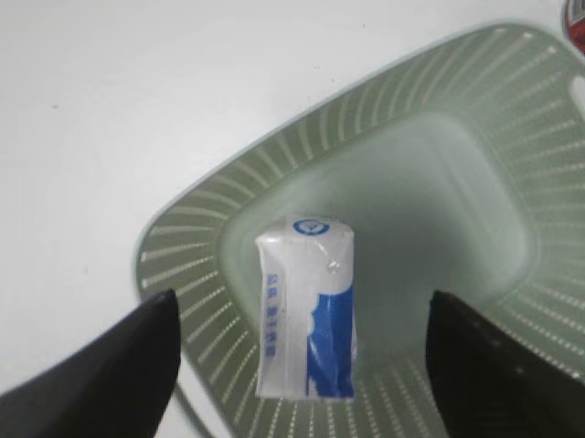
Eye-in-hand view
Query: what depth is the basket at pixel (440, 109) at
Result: I'd say 266 millimeters.
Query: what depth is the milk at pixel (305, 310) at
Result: I'd say 171 millimeters.
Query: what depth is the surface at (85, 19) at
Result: I'd say 279 millimeters.
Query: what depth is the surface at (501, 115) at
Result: I'd say 239 millimeters.
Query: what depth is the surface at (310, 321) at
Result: I'd say 170 millimeters.
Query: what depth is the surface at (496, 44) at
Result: I'd say 190 millimeters.
